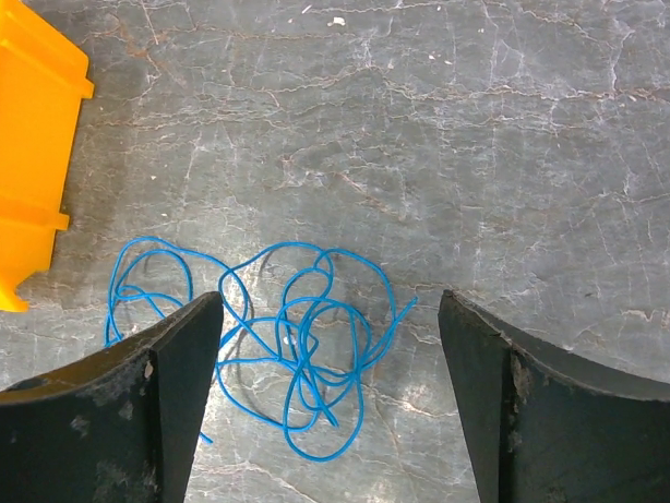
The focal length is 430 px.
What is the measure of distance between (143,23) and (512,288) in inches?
11.57

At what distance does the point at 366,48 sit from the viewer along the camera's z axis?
26.8 cm

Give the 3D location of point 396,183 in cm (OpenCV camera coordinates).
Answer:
(3.7, -4.0, 25.6)

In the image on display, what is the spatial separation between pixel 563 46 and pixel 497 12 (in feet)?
0.148

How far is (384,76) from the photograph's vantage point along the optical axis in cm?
26.4

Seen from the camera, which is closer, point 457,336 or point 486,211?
point 457,336

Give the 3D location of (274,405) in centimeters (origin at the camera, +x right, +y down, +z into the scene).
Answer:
(-3.5, 9.0, 24.9)

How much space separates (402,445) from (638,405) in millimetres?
206

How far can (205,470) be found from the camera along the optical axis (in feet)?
0.818

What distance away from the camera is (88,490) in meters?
0.071

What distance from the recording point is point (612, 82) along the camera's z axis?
249 mm

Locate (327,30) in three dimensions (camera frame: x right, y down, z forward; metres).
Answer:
(-0.005, -0.142, 0.272)

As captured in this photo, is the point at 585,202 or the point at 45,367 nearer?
the point at 585,202

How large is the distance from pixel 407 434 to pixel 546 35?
0.251 metres

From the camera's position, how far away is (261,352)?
0.253 meters

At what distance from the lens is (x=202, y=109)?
275 mm

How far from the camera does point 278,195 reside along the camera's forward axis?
26.3 cm

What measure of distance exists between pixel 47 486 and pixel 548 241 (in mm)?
248

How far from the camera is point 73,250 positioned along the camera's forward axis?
0.898 ft

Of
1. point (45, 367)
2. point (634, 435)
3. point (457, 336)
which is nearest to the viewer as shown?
point (634, 435)

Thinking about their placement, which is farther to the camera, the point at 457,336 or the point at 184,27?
the point at 184,27

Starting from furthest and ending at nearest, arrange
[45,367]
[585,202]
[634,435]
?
1. [45,367]
2. [585,202]
3. [634,435]

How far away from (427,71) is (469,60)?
2.7 cm
